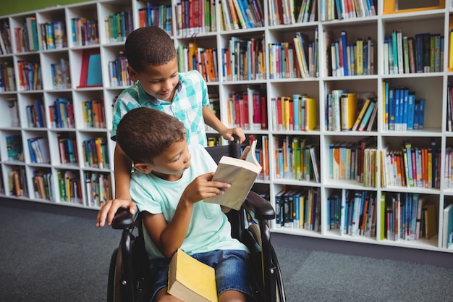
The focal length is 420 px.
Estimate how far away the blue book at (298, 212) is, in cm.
295.9
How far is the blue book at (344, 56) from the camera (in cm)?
267.0
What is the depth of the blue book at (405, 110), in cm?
255.5
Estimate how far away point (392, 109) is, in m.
2.590
